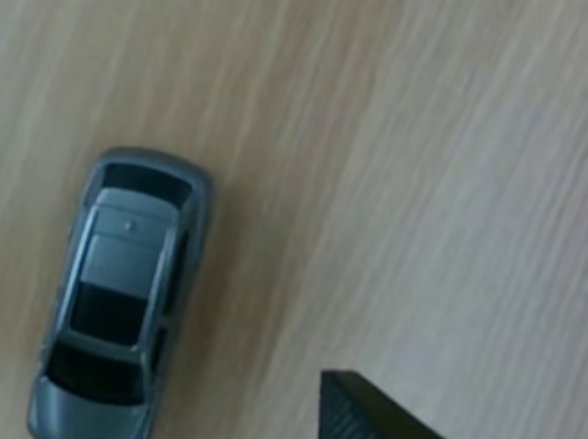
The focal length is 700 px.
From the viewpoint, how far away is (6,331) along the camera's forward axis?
0.151 meters

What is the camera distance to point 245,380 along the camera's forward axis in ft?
0.521

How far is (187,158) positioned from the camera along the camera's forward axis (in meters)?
0.152

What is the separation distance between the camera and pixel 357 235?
15.8 centimetres

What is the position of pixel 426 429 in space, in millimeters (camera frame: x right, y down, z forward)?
(17, 28, 96)

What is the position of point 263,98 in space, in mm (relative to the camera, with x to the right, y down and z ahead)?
(-7, -26, 152)

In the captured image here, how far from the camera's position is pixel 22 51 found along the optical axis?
0.475 feet

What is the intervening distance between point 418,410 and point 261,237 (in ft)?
0.176

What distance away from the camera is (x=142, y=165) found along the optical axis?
0.459 feet

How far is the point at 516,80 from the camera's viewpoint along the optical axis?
158 mm

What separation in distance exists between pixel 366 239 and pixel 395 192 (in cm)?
1.2

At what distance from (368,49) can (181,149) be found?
1.80 inches

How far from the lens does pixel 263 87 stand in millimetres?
152

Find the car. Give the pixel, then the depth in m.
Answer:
(114, 309), 0.134 m

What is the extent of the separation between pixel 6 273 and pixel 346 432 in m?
0.086
